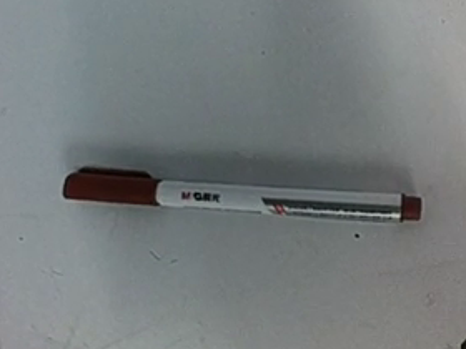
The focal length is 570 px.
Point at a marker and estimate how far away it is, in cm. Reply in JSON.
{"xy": [132, 188], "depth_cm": 22.6}
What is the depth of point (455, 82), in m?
0.21
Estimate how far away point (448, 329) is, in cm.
19.2
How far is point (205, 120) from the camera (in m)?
0.24
